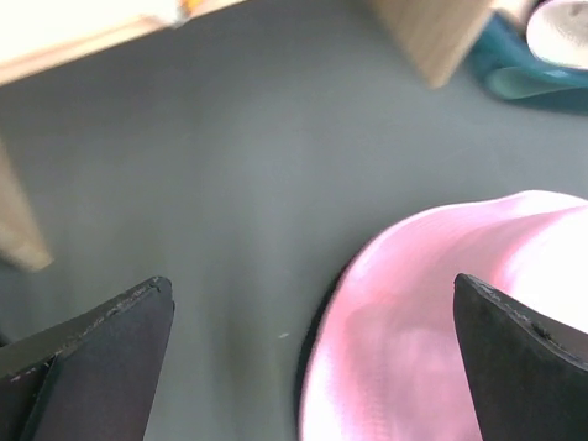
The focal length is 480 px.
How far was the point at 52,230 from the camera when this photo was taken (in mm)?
384

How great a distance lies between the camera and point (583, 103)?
47.6cm

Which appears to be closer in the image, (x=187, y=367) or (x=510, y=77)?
(x=187, y=367)

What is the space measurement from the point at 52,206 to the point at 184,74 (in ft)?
0.54

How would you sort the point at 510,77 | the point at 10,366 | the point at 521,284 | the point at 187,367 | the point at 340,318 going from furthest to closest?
the point at 510,77, the point at 187,367, the point at 340,318, the point at 521,284, the point at 10,366

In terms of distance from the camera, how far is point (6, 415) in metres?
0.07

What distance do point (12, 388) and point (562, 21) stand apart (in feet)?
1.64

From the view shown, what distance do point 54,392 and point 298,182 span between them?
0.34 metres

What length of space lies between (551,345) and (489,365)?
3.0 cm

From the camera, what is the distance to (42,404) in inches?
3.17

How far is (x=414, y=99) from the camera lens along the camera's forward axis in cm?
46.2

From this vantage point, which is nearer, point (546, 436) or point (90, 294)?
point (546, 436)

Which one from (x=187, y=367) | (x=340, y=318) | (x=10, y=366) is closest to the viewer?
(x=10, y=366)

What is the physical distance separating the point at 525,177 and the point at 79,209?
0.40 m

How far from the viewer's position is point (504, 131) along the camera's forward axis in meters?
0.46

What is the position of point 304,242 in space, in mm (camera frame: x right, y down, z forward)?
(9, 18, 401)

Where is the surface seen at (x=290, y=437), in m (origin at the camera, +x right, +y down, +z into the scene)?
(-0.002, 0.158, 0.349)

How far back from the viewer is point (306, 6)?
1.596 feet

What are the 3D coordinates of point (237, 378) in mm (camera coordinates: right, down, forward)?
(-42, 118, 360)

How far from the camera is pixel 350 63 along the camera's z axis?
18.43 inches

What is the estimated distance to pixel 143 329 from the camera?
12.6 cm

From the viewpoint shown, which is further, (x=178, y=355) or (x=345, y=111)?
(x=345, y=111)

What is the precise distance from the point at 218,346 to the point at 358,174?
7.42 inches
